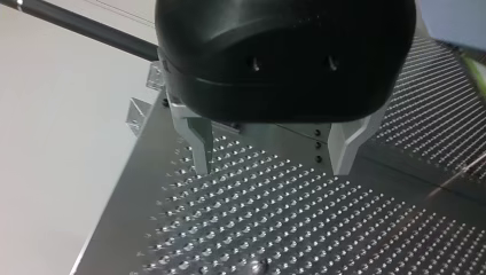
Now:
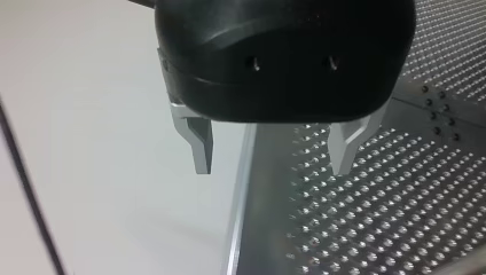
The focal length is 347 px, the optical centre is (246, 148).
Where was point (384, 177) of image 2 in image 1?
[255, 199]
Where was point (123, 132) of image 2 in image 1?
out of view
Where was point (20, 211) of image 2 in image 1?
out of view
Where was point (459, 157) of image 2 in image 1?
[335, 184]
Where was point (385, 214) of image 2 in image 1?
[248, 235]
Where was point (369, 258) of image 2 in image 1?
out of view
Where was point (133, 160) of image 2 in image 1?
out of view
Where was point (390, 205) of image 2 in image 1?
[253, 226]
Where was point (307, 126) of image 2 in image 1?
[189, 148]
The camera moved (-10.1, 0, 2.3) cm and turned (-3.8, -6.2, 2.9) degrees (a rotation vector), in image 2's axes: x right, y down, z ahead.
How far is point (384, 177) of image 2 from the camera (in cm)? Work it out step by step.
Match in image 1: (255, 199)
Lens distortion: small
Corrected for the turn = (255, 199) rotated by (3.8, 6.2, -2.9) degrees = (295, 175)
Parallax in x = 295 - 384 = -89 px
Pixels from centre = 295 - 246 = 49 px
Depth = (focal length × move right - pixels from centre × move ahead) / parallax = (347 × (-10.1) - 49 × 2.3) / (-89) = (-3504.7 - 112.7) / (-89) = -3617.4 / (-89) = 40.6 cm
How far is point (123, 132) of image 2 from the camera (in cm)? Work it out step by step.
Match in image 1: out of view, so can't triangulate
Depth by eye ≈ 36.9 cm
